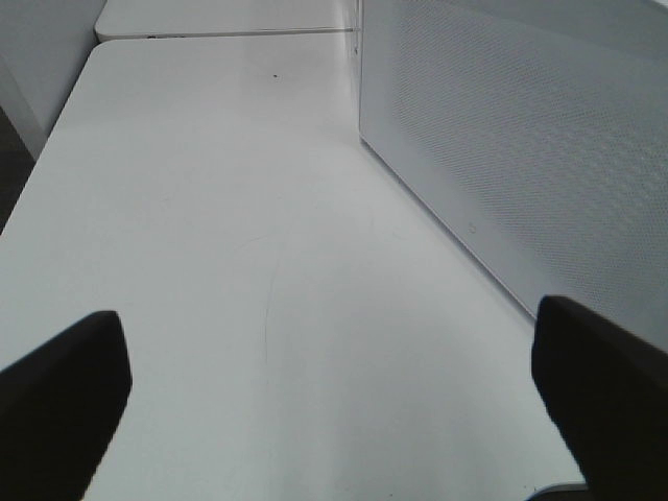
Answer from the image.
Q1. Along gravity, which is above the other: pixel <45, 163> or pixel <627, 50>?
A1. Pixel <627, 50>

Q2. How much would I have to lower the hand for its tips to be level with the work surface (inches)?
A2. 9.6 inches

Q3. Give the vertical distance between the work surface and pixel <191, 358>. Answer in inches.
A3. 0.0 inches

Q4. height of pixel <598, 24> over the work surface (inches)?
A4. 8.9 inches

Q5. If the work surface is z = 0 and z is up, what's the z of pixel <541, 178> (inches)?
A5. 4.9 inches

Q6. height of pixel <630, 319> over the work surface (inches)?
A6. 3.2 inches

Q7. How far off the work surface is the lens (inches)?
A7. 14.0 inches

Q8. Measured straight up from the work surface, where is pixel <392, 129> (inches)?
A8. 2.2 inches

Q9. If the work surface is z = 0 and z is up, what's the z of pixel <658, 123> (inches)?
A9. 7.8 inches

